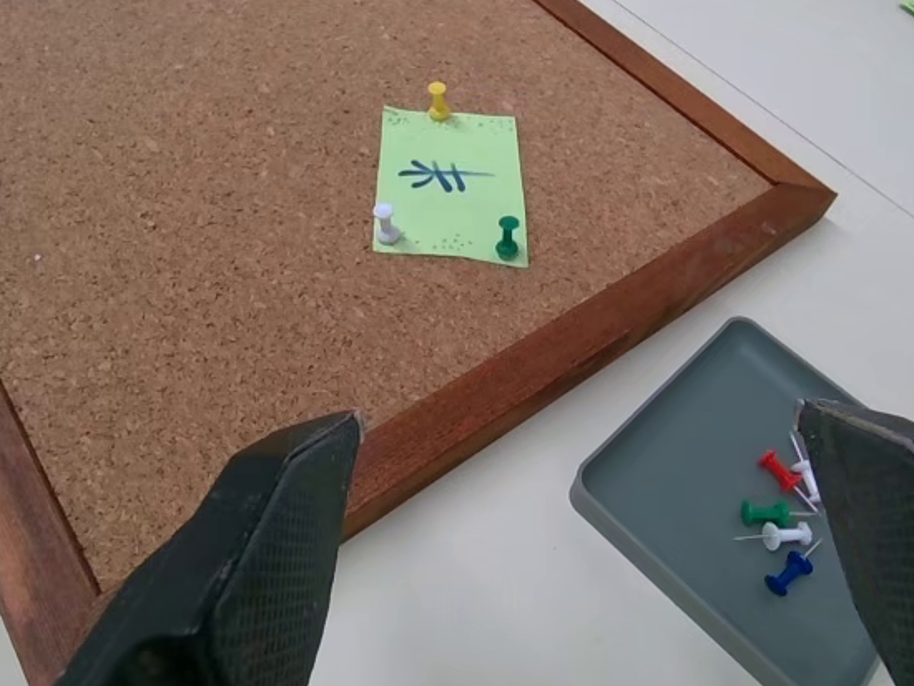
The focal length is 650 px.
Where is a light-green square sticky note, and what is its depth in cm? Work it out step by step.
Location: (451, 180)
Edge pixels: (377, 180), (523, 192)
Size in pixels = sqrt((523 - 377)^2 + (192 - 180)^2) = 146 px
Real size ≈ 5.3 cm
Distance = focal length * real size / size in pixels = 650 * 5.3 / 146 = 23.6 cm
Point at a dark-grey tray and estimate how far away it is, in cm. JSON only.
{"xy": [665, 487], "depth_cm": 19.3}
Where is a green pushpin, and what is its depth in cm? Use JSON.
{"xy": [506, 249], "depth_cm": 21.9}
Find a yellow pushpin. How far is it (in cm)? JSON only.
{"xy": [439, 110], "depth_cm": 25.4}
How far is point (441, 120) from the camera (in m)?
0.255
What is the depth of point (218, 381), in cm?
18.3
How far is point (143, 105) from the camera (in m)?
0.240
